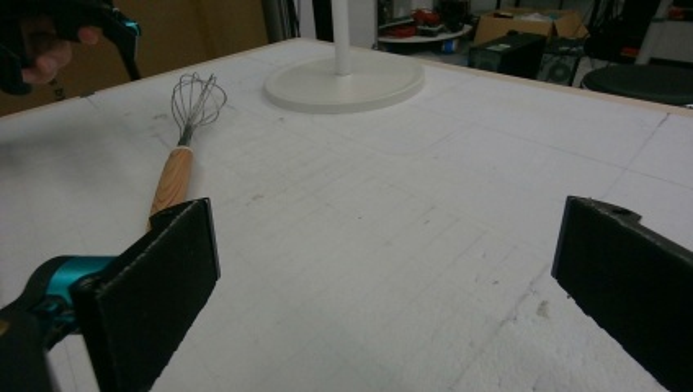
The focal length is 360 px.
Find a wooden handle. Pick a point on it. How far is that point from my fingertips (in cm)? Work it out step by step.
Where the fingertips would meet: at (374, 216), depth ≈ 11.2 cm
Wooden handle: at (172, 190), depth ≈ 25.7 cm
Ahead = object depth - fingertip depth = 25.7 - 11.2 = 14.5 cm
Right of the fingertips ≈ -13.5 cm
Down from the fingertips ≈ -1.0 cm
Total distance = √(ahead² + right² + down²) = √(14.5² + (-13.5)² + (-1.0)²) = 19.8 cm
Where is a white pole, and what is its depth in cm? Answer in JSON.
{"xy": [345, 61], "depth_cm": 45.5}
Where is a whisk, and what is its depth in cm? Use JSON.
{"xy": [198, 97], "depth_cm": 46.5}
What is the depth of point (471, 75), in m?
0.458
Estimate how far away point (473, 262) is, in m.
0.201
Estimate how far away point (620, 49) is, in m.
2.319
